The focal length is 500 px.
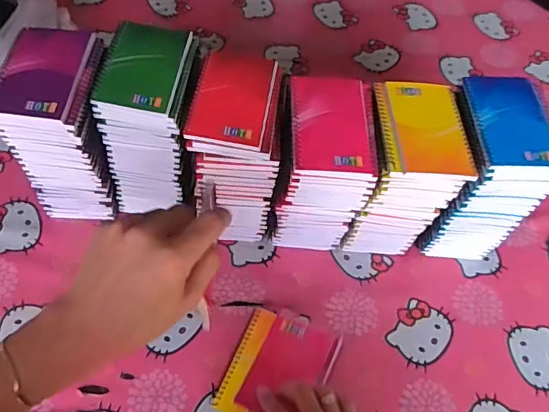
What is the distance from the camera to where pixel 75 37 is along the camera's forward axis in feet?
1.899

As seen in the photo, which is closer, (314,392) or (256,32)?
(314,392)

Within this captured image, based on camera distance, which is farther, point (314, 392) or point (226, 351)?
point (226, 351)

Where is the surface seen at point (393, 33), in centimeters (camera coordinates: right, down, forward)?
(23.0, -33.4, 97.7)

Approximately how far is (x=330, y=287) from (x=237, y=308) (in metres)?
0.129

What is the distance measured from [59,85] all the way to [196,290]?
1.147ft

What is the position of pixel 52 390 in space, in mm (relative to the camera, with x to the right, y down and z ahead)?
(-147, 122, 321)

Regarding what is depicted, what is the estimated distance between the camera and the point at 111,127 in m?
0.547

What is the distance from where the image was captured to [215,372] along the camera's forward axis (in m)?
0.593

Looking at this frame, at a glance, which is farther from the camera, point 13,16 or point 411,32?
point 411,32

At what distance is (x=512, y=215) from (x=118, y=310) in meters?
0.495

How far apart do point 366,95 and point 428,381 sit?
14.08 inches

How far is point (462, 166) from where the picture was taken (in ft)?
1.760

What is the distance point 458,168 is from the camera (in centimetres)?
53.3

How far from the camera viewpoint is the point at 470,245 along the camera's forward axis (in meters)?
0.698

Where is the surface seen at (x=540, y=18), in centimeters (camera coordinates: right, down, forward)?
(54.5, -38.4, 105.3)

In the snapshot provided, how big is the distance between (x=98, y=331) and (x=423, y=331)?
46.5 centimetres

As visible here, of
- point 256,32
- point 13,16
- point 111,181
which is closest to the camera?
point 111,181

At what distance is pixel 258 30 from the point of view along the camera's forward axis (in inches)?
37.43

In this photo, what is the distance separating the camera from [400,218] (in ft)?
2.051

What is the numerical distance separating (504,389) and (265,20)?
2.430ft

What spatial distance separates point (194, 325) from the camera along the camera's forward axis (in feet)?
2.031

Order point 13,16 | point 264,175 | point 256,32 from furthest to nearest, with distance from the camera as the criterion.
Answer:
point 256,32, point 13,16, point 264,175
